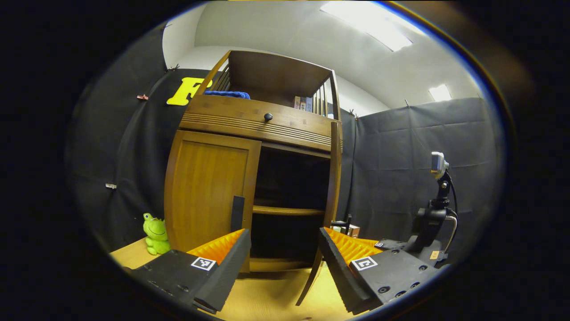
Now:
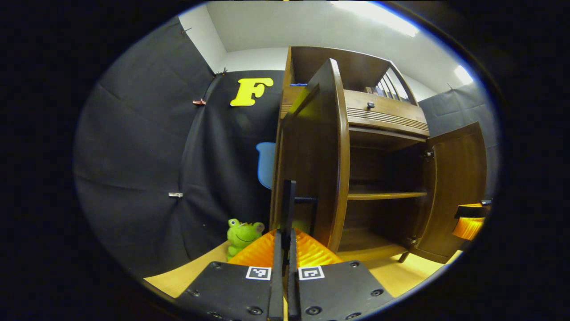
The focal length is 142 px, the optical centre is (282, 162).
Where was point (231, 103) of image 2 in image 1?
[168, 101]
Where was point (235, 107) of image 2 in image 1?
[170, 105]
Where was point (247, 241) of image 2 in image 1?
[158, 234]
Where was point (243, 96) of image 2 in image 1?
[180, 95]
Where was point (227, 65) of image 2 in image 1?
[182, 61]
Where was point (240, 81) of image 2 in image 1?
[184, 79]
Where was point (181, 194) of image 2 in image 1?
[114, 186]
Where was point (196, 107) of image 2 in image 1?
[138, 102]
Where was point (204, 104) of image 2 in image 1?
[146, 99]
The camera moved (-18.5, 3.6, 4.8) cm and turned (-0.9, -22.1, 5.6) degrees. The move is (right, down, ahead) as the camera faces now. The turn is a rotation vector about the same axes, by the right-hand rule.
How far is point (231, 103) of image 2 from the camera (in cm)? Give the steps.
Same point in image 1: (168, 101)
Lens distortion: too large to triangulate
Depth by eye ≈ 91.2 cm
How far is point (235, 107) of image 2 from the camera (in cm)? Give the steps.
Same point in image 1: (170, 105)
Lens distortion: too large to triangulate
Depth by eye ≈ 90.9 cm
